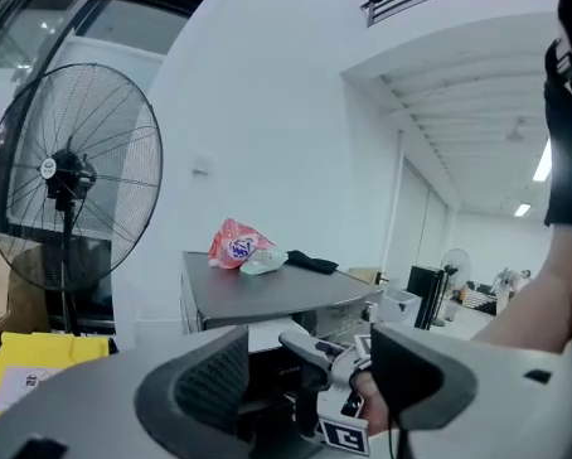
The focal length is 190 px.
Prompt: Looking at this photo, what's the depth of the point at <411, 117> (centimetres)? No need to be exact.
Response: 191 cm.

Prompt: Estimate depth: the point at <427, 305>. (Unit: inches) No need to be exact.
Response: 80 in.

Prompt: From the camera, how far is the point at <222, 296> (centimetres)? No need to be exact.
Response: 40 cm.

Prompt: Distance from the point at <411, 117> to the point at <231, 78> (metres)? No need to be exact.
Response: 2.23 m.

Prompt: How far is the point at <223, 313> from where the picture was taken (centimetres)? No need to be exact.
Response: 33 cm.

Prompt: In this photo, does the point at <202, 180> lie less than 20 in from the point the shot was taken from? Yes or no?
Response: No.

